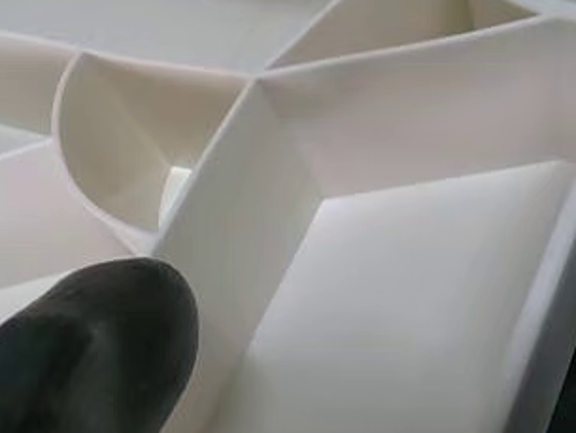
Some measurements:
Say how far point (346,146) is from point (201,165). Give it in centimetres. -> I get 3 centimetres.
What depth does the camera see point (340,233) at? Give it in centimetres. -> The camera is 15 centimetres from point (340,233).
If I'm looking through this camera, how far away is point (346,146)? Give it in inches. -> 6 inches from the camera.
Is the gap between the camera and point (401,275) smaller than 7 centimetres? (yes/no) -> no
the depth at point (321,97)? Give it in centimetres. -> Point (321,97) sits about 14 centimetres away.
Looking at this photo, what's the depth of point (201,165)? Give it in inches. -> Approximately 5 inches.
